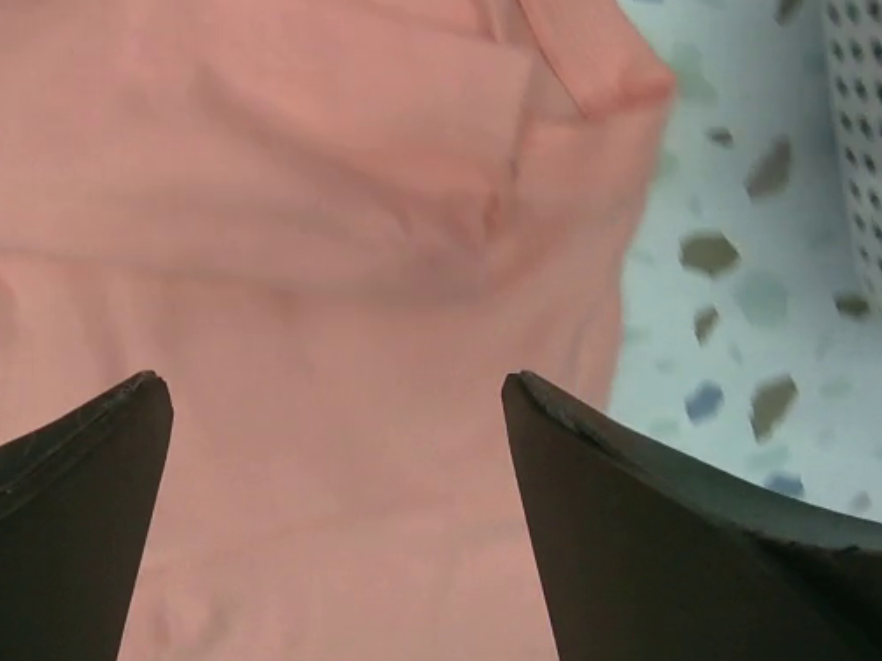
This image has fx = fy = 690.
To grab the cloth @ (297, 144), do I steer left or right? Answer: left
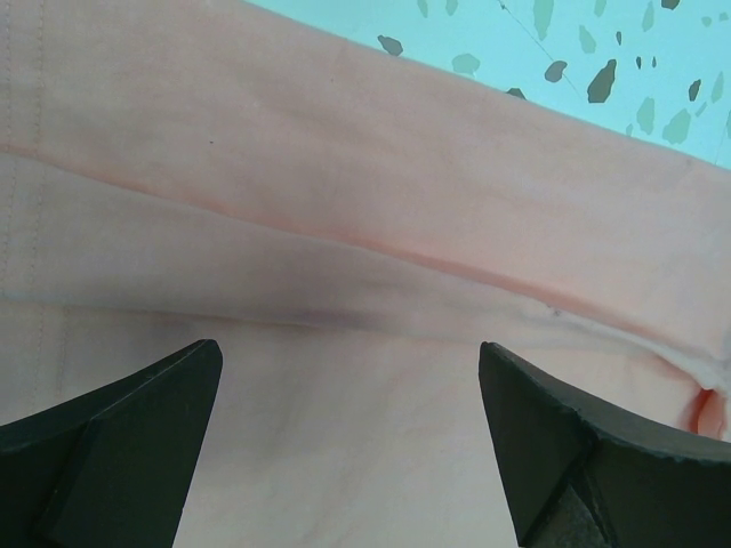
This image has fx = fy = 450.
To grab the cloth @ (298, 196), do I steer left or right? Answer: left
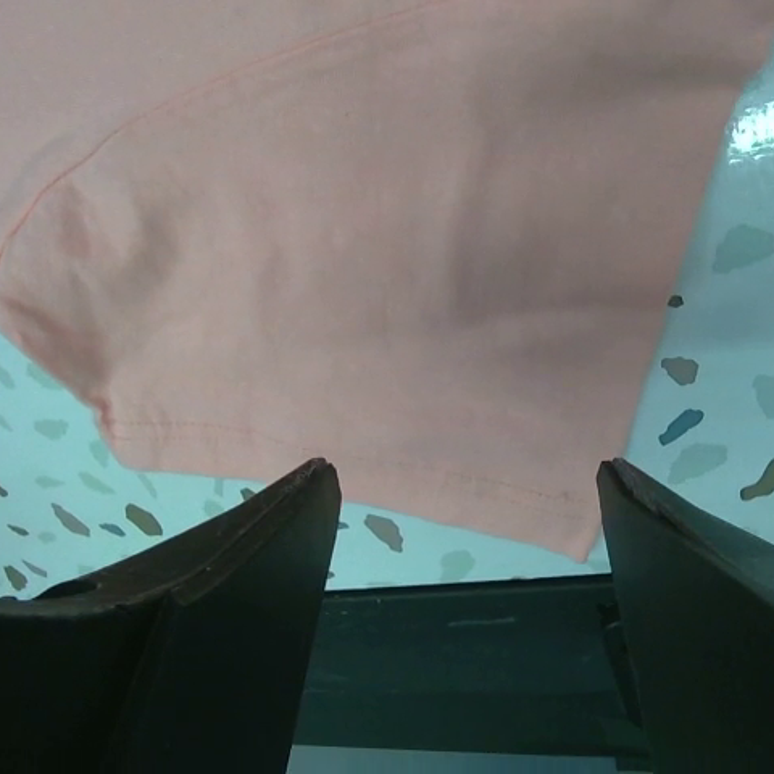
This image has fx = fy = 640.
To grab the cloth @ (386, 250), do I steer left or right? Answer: left
